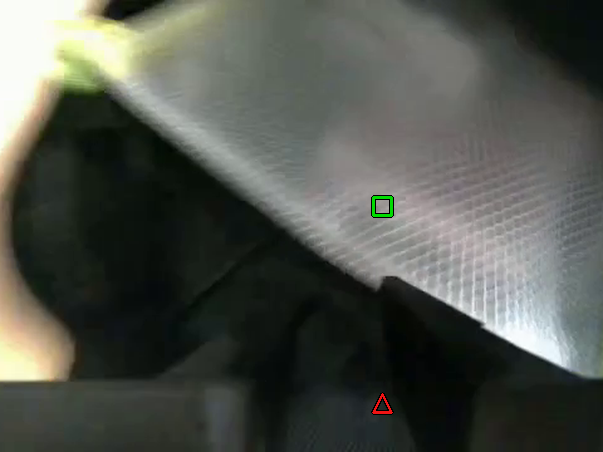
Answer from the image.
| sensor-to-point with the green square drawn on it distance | 19.5 cm |
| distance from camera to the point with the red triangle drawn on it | 15.3 cm |
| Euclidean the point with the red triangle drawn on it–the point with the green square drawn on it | 8.8 cm |
